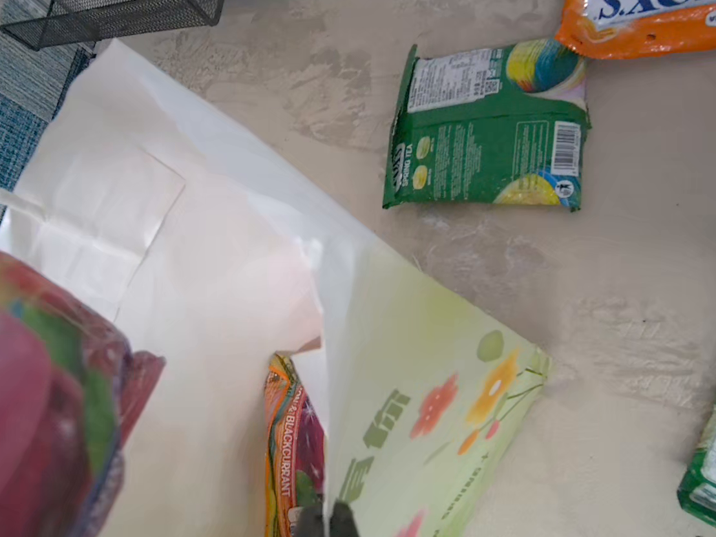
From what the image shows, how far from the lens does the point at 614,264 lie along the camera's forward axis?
12.41 inches

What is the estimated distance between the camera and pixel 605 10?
34.2 centimetres

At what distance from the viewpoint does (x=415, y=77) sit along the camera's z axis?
0.390 metres

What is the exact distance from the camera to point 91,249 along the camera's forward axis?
16.8cm

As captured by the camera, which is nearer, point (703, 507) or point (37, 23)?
point (703, 507)

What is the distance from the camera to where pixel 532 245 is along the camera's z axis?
1.110 feet

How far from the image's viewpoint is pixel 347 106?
1.445 feet

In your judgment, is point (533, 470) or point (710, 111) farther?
point (710, 111)

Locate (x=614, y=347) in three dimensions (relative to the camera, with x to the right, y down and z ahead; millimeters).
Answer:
(168, 50, 301)

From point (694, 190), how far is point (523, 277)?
4.62 inches

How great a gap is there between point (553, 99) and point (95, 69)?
0.995 feet

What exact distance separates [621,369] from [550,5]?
28.4 centimetres

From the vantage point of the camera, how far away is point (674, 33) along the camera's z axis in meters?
0.327

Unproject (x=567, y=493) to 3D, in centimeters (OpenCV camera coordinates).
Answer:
(13.3, 13.6, 28.7)

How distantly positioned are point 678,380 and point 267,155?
0.295 metres

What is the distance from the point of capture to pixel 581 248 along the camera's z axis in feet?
1.069

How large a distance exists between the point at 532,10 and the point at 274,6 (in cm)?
29.2

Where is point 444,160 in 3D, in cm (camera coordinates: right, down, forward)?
(6.6, -7.8, 35.2)

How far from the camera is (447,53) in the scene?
414 millimetres

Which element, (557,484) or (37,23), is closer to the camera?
(557,484)

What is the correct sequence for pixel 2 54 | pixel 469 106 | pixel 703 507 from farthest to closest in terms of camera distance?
1. pixel 2 54
2. pixel 469 106
3. pixel 703 507

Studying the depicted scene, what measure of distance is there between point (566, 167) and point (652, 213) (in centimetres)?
6.3

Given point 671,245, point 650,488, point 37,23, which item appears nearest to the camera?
point 650,488
